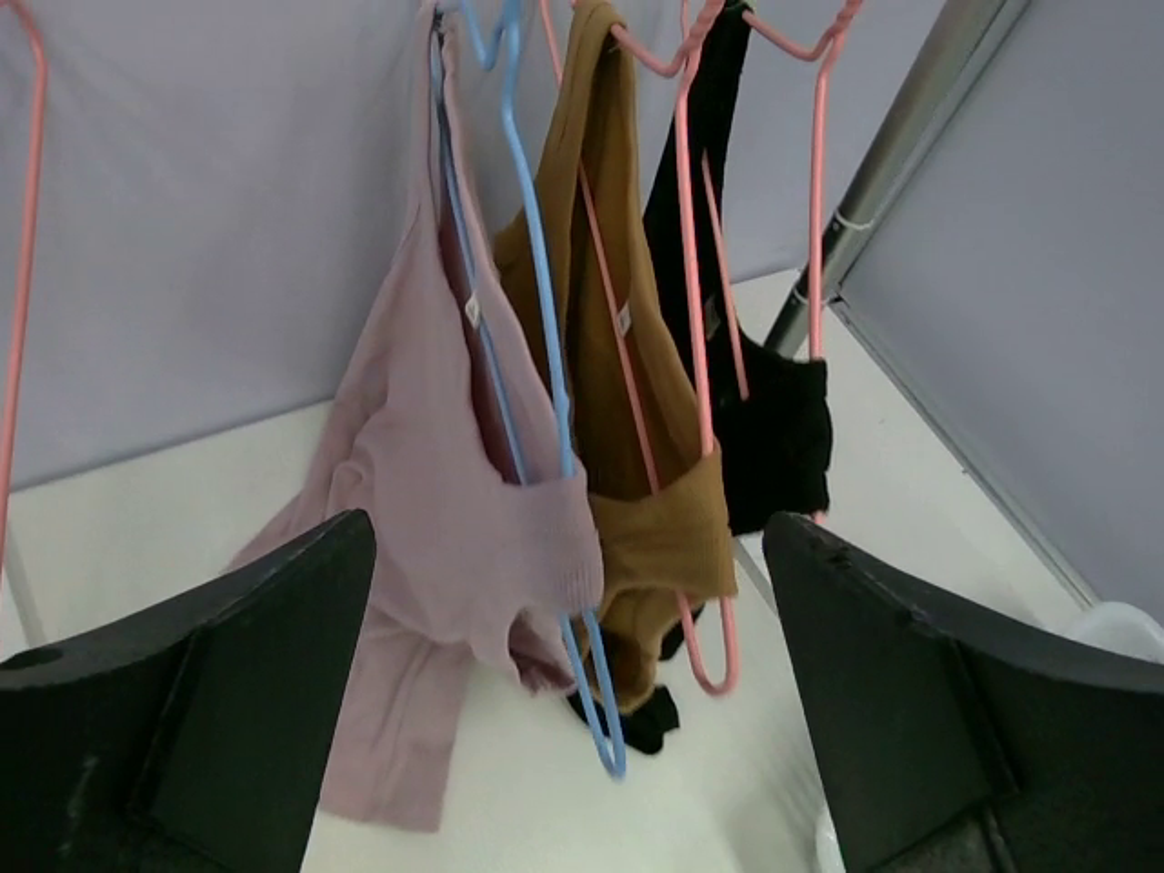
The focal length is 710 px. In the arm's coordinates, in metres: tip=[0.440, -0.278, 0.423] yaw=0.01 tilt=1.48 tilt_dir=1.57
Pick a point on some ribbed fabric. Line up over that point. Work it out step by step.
Ribbed fabric: at (664, 541)
Going straight down, the gripper lands at: (466, 813)
Gap right in the picture ≈ 0.052 m
Gap up in the picture ≈ 0.055 m
Picture right, in the arm's axes = (cos(yaw), sin(yaw)) = (cos(0.01), sin(0.01)) = (1.000, 0.010)
Picture up, in the arm's axes = (-sin(yaw), cos(yaw)) = (-0.010, 1.000)
Move = gap right × picture right + gap up × picture up = 0.052 × (1.000, 0.010) + 0.055 × (-0.010, 1.000) = (0.051, 0.056) m
Goal = tip + move = (0.440, -0.278) + (0.051, 0.056) = (0.491, -0.222) m
Distance to move = √(0.051² + 0.056²) = 0.076 m
Lined up before moving (within 0.02 m)? 0.076 ≥ 0.02, so no
